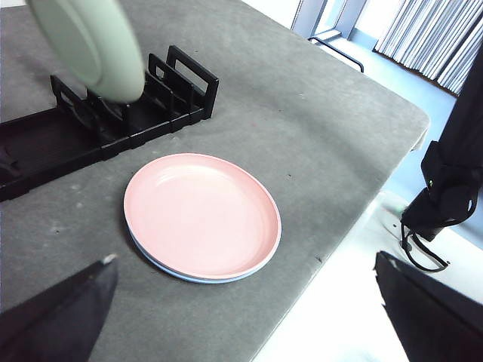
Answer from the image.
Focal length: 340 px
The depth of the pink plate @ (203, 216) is 463 mm.
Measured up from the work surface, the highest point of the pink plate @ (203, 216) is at 34 mm.
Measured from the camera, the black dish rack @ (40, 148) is 474 mm away.
